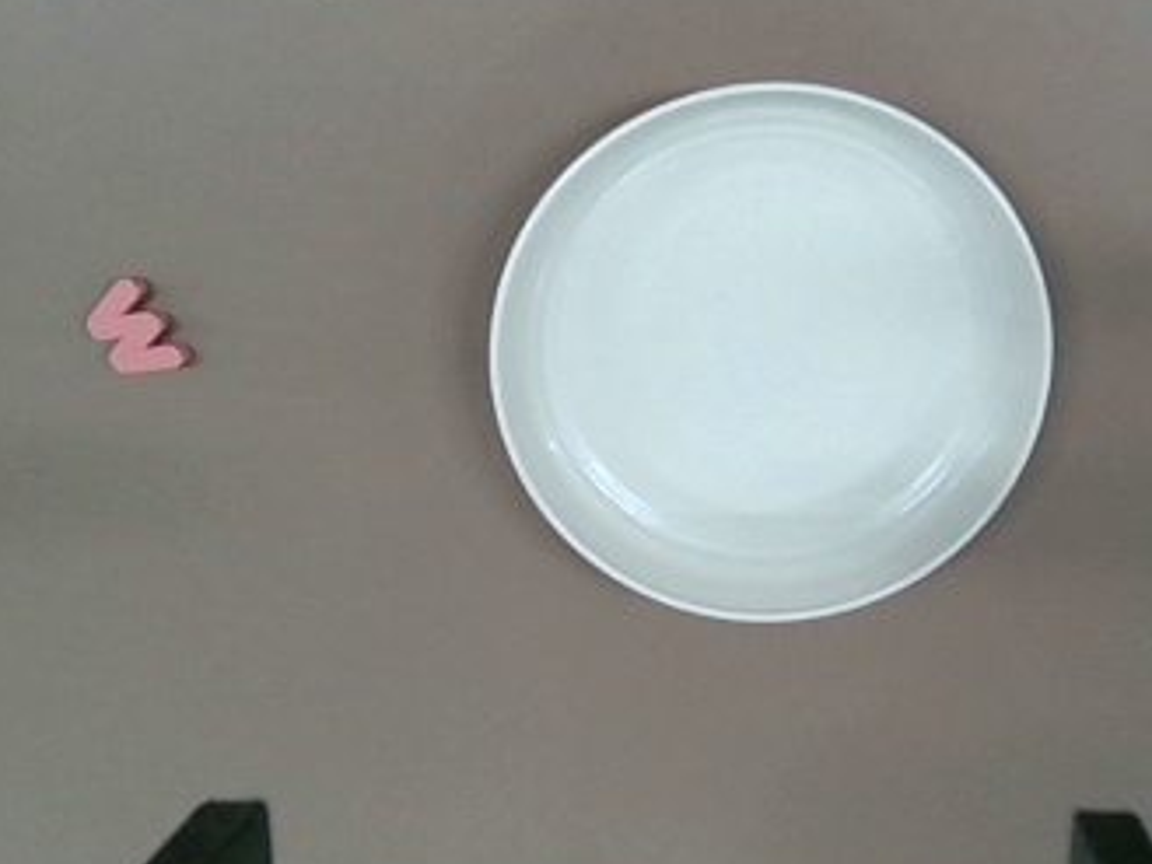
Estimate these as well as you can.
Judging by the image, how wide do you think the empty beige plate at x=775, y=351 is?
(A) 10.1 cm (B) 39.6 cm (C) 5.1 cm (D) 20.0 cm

D

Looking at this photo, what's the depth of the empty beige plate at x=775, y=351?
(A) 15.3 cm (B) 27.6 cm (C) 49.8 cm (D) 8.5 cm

C

